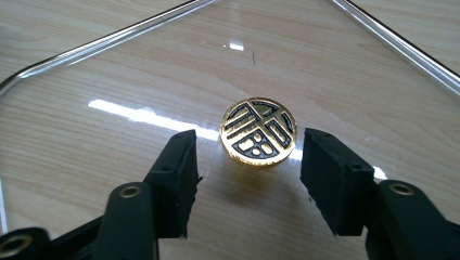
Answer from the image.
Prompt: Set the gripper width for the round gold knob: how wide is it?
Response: 0.032 metres

